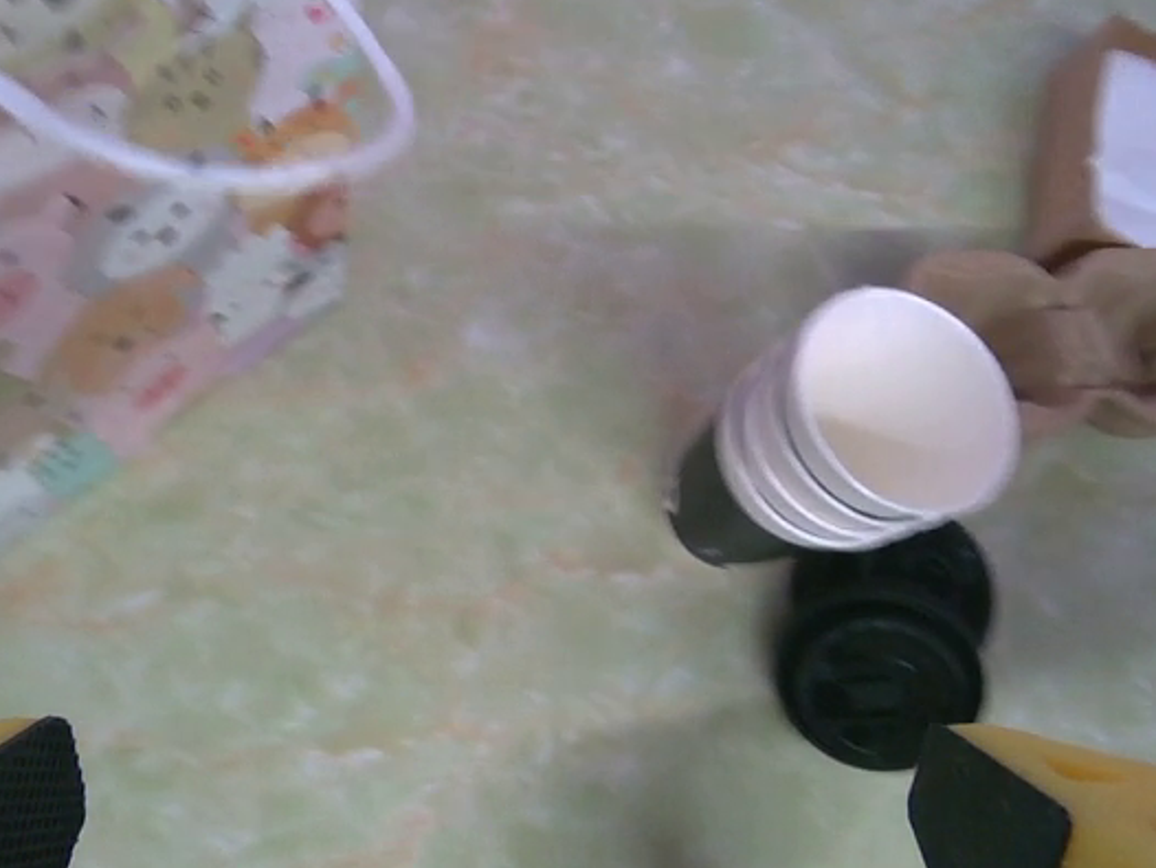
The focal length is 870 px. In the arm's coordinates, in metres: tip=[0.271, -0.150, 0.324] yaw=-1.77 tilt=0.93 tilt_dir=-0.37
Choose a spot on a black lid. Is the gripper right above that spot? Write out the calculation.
Black lid: pixel (875, 662)
Going straight down, the gripper lands at: (342, 779)
Gap right in the image ≈ 0.227 m
Gap up in the image ≈ 0.051 m
Image right, in the arm's axes = (cos(yaw), sin(yaw)) = (cos(-1.77), sin(-1.77)) = (-0.198, -0.980)
Image up, in the arm's axes = (-sin(yaw), cos(yaw)) = (0.980, -0.198)
Move = gap right × image right + gap up × image up = 0.227 × (-0.198, -0.980) + 0.051 × (0.980, -0.198) = (0.005, -0.233) m
New position = tip + move = (0.271, -0.150) + (0.005, -0.233) = (0.276, -0.383) m
Distance to move = √(0.005² + (-0.233)²) = 0.233 m
Lined up (within 0.02 m)? 0.233 ≥ 0.02, so no
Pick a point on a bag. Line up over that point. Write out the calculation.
Bag: pixel (67, 176)
Going straight down, the gripper lands at: (342, 779)
Gap right in the image ≈ -0.097 m
Gap up in the image ≈ 0.149 m
Image right, in the arm's axes = (cos(yaw), sin(yaw)) = (cos(-1.77), sin(-1.77)) = (-0.198, -0.980)
Image up, in the arm's axes = (-sin(yaw), cos(yaw)) = (0.980, -0.198)
Move = gap right × image right + gap up × image up = -0.097 × (-0.198, -0.980) + 0.149 × (0.980, -0.198) = (0.165, 0.066) m
New position = tip + move = (0.271, -0.150) + (0.165, 0.066) = (0.436, -0.084) m
Distance to move = √(0.165² + 0.066²) = 0.178 m
Lined up before the move (within 0.02 m)? 0.178 ≥ 0.02, so no
